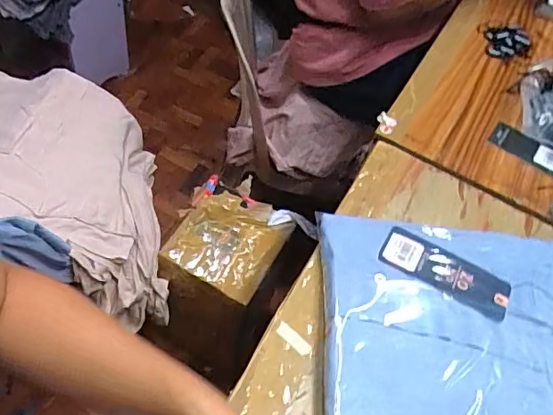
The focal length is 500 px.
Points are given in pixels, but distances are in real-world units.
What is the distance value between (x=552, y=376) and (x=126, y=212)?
0.742 meters

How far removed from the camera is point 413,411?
404mm

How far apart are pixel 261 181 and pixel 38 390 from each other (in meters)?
0.775

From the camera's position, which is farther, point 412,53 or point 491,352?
point 412,53

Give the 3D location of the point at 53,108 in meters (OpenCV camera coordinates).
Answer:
(-0.433, -0.193, 0.958)

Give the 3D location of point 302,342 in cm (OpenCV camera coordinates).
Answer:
(2.3, 11.9, 44.0)

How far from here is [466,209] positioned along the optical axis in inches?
21.97

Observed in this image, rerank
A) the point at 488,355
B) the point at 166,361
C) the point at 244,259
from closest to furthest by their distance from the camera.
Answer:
the point at 166,361 → the point at 488,355 → the point at 244,259

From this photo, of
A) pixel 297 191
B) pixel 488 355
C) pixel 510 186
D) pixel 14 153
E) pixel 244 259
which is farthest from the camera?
pixel 297 191

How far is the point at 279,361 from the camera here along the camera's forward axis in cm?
42.5

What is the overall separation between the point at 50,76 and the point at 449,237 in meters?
0.872

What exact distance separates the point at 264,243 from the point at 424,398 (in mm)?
622

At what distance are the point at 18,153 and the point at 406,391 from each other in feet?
2.548

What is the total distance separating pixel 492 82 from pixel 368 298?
1.393 feet

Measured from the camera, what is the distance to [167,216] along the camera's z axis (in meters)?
1.491

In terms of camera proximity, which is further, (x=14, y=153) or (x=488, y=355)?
(x=14, y=153)

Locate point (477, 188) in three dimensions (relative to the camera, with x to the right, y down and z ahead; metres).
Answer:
(0.222, -0.020, 0.573)

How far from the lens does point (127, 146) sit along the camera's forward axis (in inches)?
40.15

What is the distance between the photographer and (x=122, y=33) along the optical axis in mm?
1721

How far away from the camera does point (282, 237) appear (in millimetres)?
1032

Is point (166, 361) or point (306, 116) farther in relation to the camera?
point (306, 116)

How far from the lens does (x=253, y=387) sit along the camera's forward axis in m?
0.412

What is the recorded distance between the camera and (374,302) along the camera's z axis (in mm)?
447
